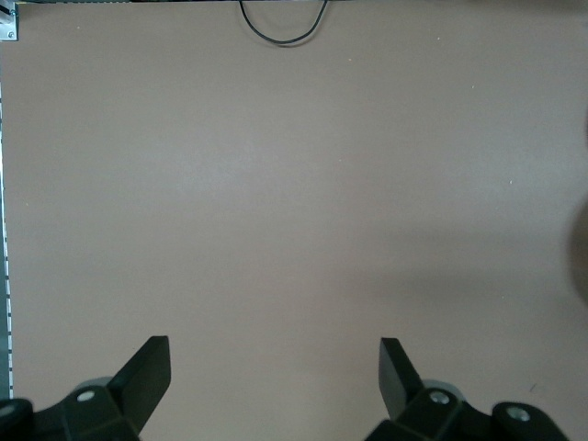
[INFO] distance from camera to the spot at (237, 191): 669 mm
[INFO] measured depth of the spot at (411, 226): 646 mm
[INFO] the spot at (74, 205) distance to camera: 701 mm
[INFO] farther from viewpoint the spot at (264, 34) vs the spot at (41, 415): The spot at (264, 34)
[INFO] depth of the spot at (299, 39): 638 mm
